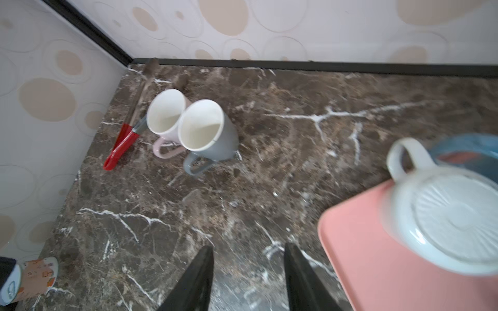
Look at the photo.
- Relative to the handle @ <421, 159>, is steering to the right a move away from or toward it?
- Toward.
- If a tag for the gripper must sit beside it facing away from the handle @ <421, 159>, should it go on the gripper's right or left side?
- Left.
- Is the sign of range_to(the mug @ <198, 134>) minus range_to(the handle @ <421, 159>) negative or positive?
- Positive.
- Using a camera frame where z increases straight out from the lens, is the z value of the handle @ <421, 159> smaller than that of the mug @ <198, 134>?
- Yes.
